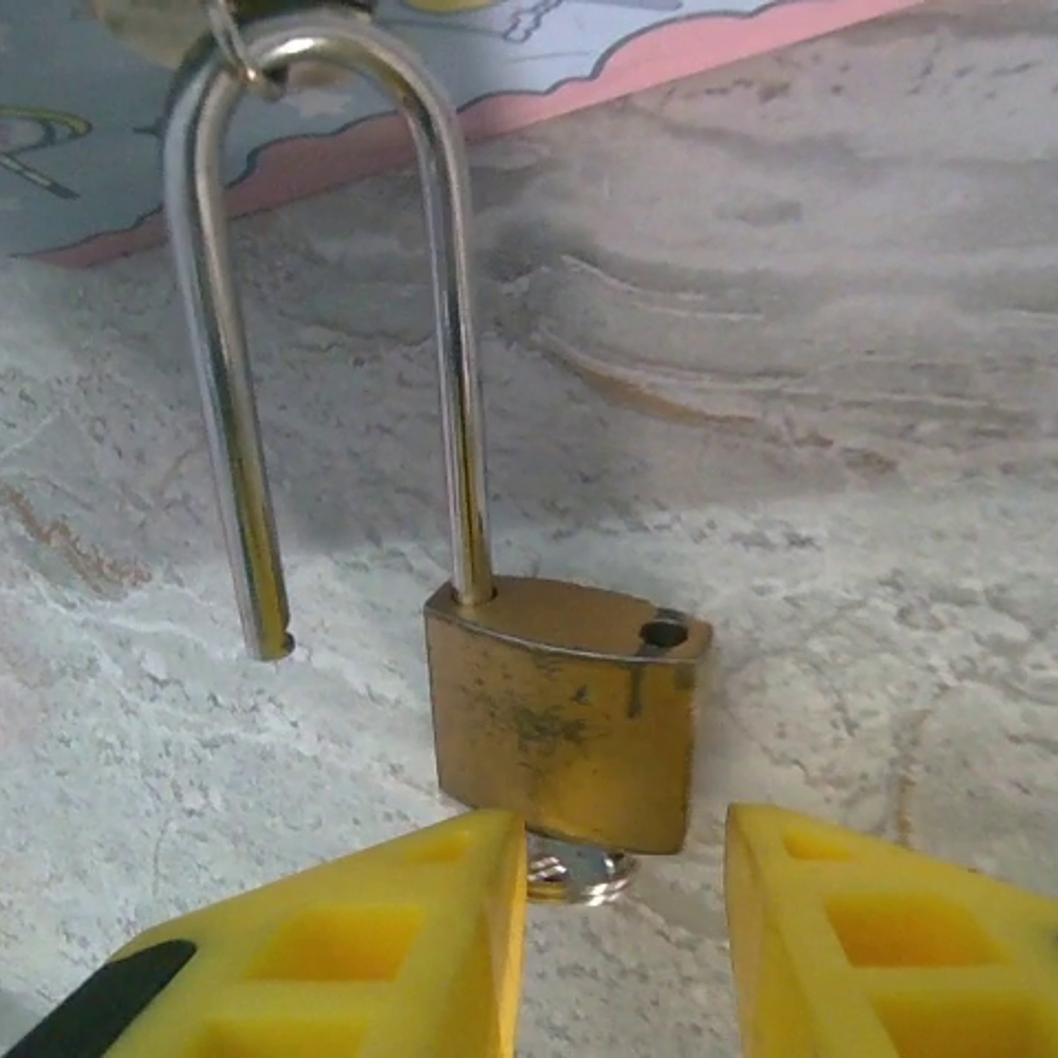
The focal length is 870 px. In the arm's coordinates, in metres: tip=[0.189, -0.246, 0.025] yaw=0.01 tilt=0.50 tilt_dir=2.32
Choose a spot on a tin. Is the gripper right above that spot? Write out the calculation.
Tin: at (554, 78)
Going straight down, the gripper lands at: (620, 855)
Gap right in the picture ≈ -0.006 m
Gap up in the picture ≈ 0.081 m
Picture right, in the arm's axes = (cos(yaw), sin(yaw)) = (cos(0.01), sin(0.01)) = (1.000, 0.010)
Picture up, in the arm's axes = (-sin(yaw), cos(yaw)) = (-0.010, 1.000)
Move = gap right · picture right + gap up · picture up = -0.006 · (1.000, 0.010) + 0.081 · (-0.010, 1.000) = (-0.007, 0.081) m
New position = tip + move = (0.189, -0.246) + (-0.007, 0.081) = (0.182, -0.165) m
Distance to move = √((-0.007)² + 0.081²) = 0.081 m
Lined up (within 0.02 m)? 0.081 ≥ 0.02, so no
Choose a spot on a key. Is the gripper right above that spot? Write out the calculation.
Key: at (578, 876)
Going straight down, the gripper lands at: (620, 855)
Gap right in the picture ≈ -0.007 m
Gap up in the picture ≈ -0.007 m
Picture right, in the arm's axes = (cos(yaw), sin(yaw)) = (cos(0.01), sin(0.01)) = (1.000, 0.010)
Picture up, in the arm's axes = (-sin(yaw), cos(yaw)) = (-0.010, 1.000)
Move = gap right · picture right + gap up · picture up = -0.007 · (1.000, 0.010) + (-0.007) · (-0.010, 1.000) = (-0.007, -0.007) m
New position = tip + move = (0.189, -0.246) + (-0.007, -0.007) = (0.182, -0.253) m
Distance to move = √((-0.007)² + (-0.007)²) = 0.010 m
Lined up (within 0.02 m)? 0.010 < 0.02, so yes
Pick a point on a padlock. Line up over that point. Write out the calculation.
Padlock: at (567, 717)
Going straight down, the gripper lands at: (620, 855)
Gap right in the picture ≈ -0.003 m
Gap up in the picture ≈ 0.017 m
Picture right, in the arm's axes = (cos(yaw), sin(yaw)) = (cos(0.01), sin(0.01)) = (1.000, 0.010)
Picture up, in the arm's axes = (-sin(yaw), cos(yaw)) = (-0.010, 1.000)
Move = gap right · picture right + gap up · picture up = -0.003 · (1.000, 0.010) + 0.017 · (-0.010, 1.000) = (-0.003, 0.017) m
New position = tip + move = (0.189, -0.246) + (-0.003, 0.017) = (0.186, -0.229) m
Distance to move = √((-0.003)² + 0.017²) = 0.017 m
Lined up to begin with (within 0.02 m)? 0.017 < 0.02, so yes
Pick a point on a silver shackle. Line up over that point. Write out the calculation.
Silver shackle: at (223, 331)
Going straight down, the gripper lands at: (620, 855)
Gap right in the picture ≈ -0.020 m
Gap up in the picture ≈ 0.052 m
Picture right, in the arm's axes = (cos(yaw), sin(yaw)) = (cos(0.01), sin(0.01)) = (1.000, 0.010)
Picture up, in the arm's axes = (-sin(yaw), cos(yaw)) = (-0.010, 1.000)
Move = gap right · picture right + gap up · picture up = -0.020 · (1.000, 0.010) + 0.052 · (-0.010, 1.000) = (-0.021, 0.052) m
New position = tip + move = (0.189, -0.246) + (-0.021, 0.052) = (0.168, -0.194) m
Distance to move = √((-0.021)² + 0.052²) = 0.056 m
Lined up to begin with (within 0.02 m)? 0.056 ≥ 0.02, so no
